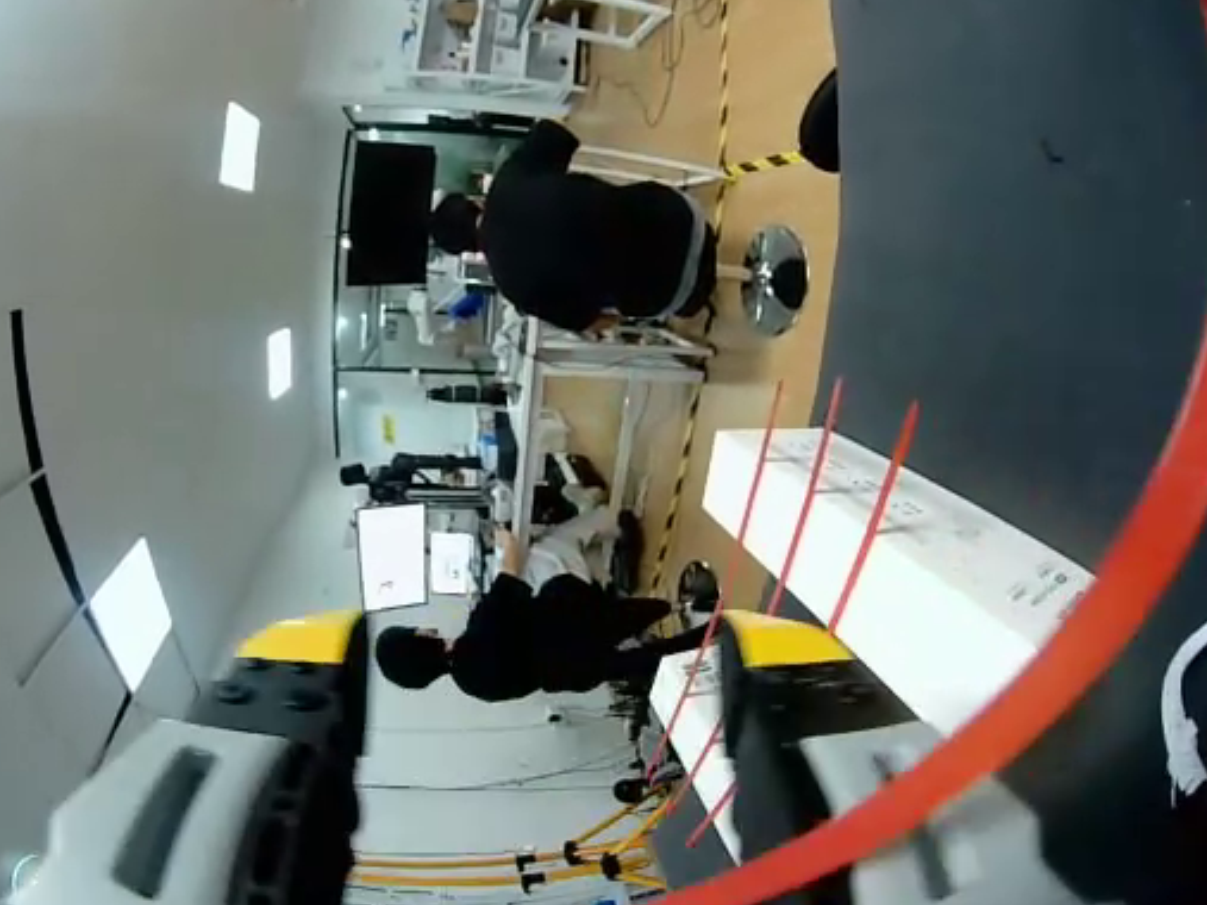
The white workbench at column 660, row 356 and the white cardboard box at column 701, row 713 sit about 73.4 inches from each other.
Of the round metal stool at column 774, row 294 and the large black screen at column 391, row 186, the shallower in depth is the round metal stool.
